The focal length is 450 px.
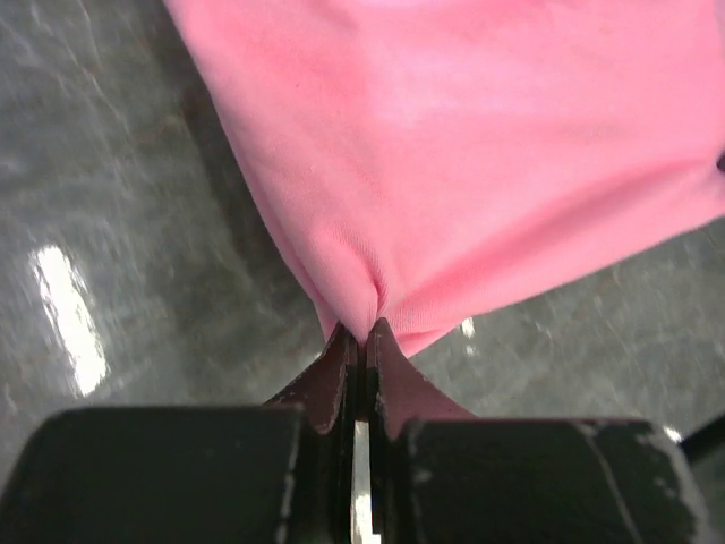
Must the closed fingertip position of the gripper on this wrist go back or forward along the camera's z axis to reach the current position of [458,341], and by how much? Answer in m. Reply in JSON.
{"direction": "forward", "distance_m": 0.048}

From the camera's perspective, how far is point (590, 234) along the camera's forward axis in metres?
0.182

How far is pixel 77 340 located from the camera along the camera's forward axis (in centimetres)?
13.7

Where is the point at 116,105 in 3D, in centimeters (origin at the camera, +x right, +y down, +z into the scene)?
(-7.8, -5.2, 13.6)

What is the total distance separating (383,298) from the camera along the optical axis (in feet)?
0.459

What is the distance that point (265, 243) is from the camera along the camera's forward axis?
0.158 metres

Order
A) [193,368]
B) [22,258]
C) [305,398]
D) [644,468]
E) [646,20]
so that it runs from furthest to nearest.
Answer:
[646,20], [193,368], [22,258], [305,398], [644,468]

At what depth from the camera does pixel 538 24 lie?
168 millimetres

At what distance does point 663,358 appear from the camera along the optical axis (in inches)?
10.19

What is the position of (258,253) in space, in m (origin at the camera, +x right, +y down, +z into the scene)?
(-0.039, -0.007, 0.158)

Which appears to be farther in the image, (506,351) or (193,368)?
(506,351)

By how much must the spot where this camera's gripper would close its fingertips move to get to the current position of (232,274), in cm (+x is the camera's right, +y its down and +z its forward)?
(-4.6, -1.8, 0.6)

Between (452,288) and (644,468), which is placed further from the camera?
(452,288)

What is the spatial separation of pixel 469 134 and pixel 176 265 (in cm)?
11.2

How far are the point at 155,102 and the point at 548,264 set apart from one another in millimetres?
152

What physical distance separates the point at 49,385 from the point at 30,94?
87 mm

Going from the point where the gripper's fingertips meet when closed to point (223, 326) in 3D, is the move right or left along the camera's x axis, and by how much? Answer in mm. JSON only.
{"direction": "left", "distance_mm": 49}

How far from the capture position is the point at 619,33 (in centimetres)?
18.6

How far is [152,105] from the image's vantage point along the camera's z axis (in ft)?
0.458

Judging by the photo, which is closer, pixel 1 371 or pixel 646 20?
pixel 1 371

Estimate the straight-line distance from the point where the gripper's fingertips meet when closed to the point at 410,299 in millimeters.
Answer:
19

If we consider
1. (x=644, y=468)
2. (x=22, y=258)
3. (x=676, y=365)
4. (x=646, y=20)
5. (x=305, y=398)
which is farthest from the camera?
(x=676, y=365)

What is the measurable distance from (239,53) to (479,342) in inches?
5.88

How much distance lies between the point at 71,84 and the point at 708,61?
0.858ft

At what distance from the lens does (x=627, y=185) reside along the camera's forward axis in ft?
0.625

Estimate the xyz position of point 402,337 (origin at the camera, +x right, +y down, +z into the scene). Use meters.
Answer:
(0.012, 0.022, 0.154)

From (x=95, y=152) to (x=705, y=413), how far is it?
0.358m
